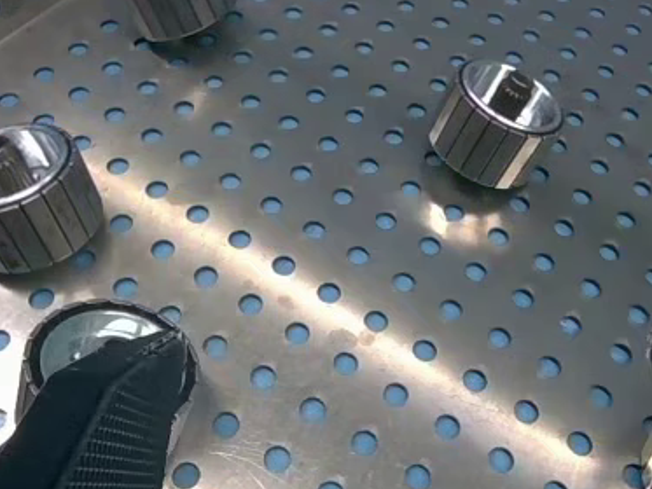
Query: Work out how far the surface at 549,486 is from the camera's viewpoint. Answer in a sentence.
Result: It's 17.5 centimetres away.
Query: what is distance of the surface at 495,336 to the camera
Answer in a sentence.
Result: It's 20.1 centimetres away.
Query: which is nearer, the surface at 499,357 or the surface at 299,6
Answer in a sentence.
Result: That would be the surface at 499,357.
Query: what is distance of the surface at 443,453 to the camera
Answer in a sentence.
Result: It's roughly 17.7 centimetres from the lens.
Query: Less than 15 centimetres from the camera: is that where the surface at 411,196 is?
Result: no
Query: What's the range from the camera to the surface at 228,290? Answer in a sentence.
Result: The depth is 20.0 centimetres.
